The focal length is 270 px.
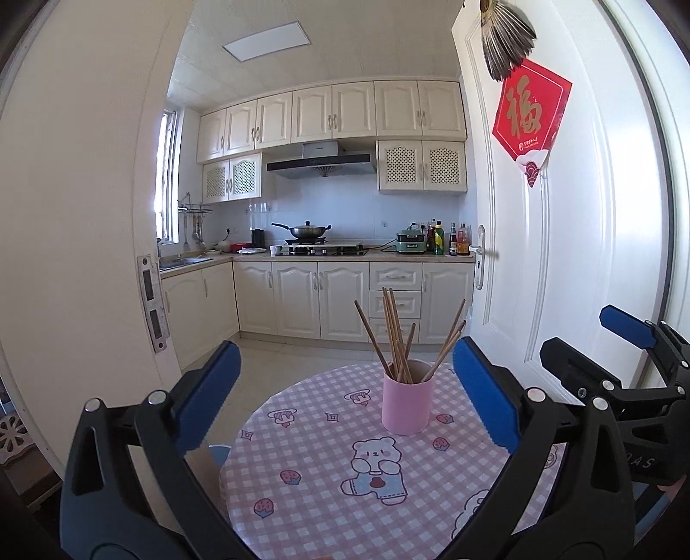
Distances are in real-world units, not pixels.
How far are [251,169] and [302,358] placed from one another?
175.1 centimetres

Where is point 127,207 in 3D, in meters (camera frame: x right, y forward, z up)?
(-0.278, 0.245, 0.073)

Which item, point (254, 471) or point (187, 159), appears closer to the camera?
point (254, 471)

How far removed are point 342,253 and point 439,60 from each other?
1781mm

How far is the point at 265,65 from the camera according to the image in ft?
5.174

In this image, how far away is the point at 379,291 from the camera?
6.571 feet

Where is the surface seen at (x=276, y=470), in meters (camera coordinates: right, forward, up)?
(-0.099, 0.282, -0.288)

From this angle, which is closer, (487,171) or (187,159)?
(487,171)

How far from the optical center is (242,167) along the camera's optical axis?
231.1cm

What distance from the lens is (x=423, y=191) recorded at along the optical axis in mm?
2082

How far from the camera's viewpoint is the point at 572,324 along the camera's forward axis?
1.395 ft

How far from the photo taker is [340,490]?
0.824 feet

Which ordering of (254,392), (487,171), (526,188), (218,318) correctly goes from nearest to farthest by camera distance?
(526,188), (487,171), (254,392), (218,318)

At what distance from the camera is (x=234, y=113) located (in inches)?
83.98

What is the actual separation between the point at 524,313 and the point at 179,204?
2676mm

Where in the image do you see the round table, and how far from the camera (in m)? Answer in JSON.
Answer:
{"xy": [328, 491], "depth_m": 0.250}

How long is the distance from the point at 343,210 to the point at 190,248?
1.566 metres

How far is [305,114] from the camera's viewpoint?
79.61 inches
